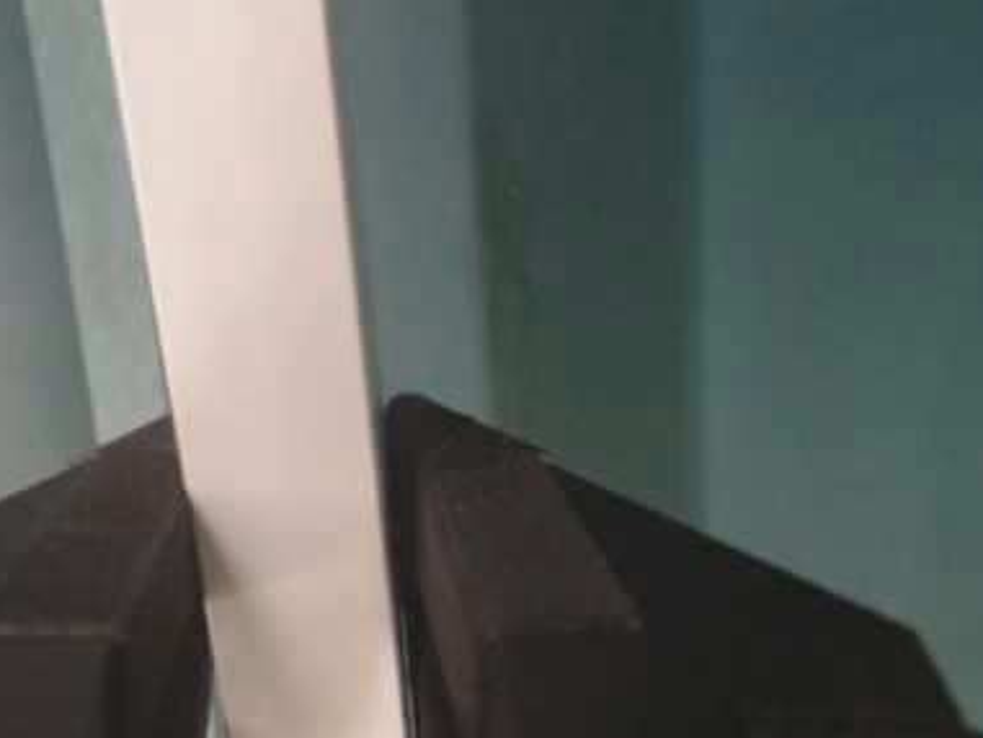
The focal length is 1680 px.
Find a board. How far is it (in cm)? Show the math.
Pixel: (192, 45)
Opposite edges: (156, 319), (356, 294)
Size in the image = √((356 - 156)² + (319 - 294)²) = 202 px
Physical size ≈ 1.5 cm
Distance from the camera = focal length × physical size / size in the image = 1680 × 1.5 / 202 = 12.5 cm
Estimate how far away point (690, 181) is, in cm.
24.5
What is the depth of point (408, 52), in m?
0.238
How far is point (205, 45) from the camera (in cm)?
11.7
